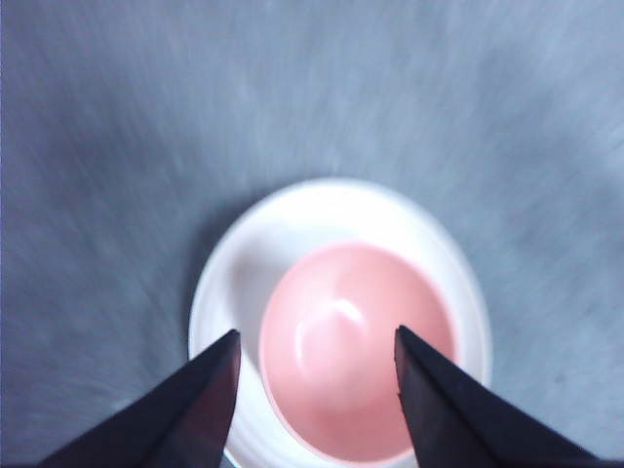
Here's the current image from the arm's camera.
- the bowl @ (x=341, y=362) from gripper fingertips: 19 cm
